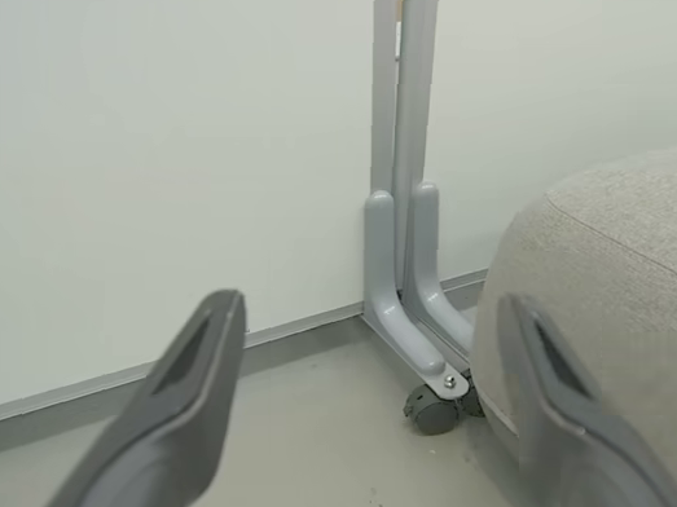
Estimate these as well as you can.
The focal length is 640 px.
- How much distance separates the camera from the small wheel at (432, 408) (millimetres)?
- About 724 mm
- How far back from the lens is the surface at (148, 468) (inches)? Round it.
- About 3 in
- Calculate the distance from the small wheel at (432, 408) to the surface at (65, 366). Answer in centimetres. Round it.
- About 41 cm
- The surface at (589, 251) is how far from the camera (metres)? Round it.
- About 0.50 m
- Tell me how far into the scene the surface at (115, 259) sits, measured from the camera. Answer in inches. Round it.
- About 26 in
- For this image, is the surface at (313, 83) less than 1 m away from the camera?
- Yes
